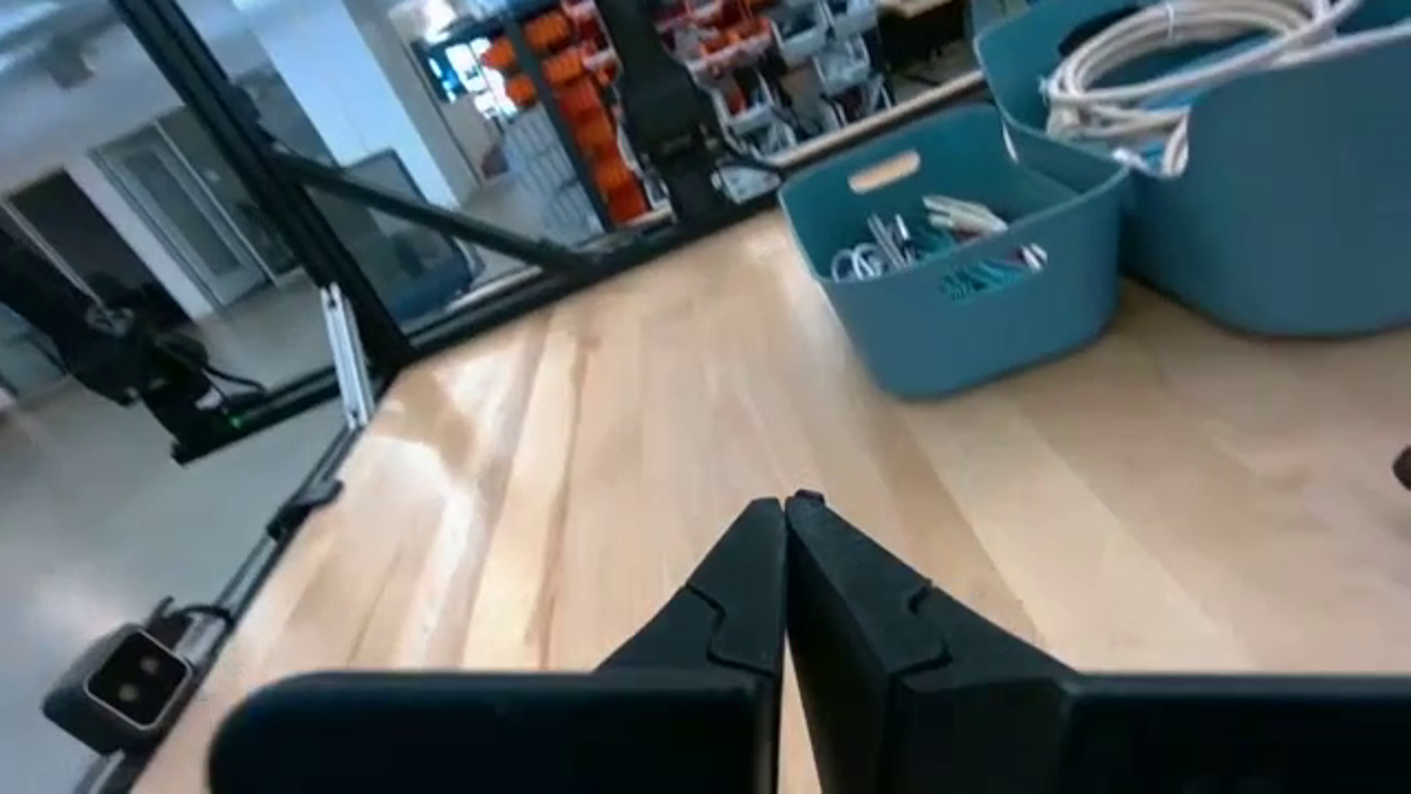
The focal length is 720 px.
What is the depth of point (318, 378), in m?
0.792
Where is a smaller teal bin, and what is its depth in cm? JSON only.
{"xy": [938, 342], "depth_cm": 32.6}
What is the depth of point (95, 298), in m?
0.678
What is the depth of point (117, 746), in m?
0.365
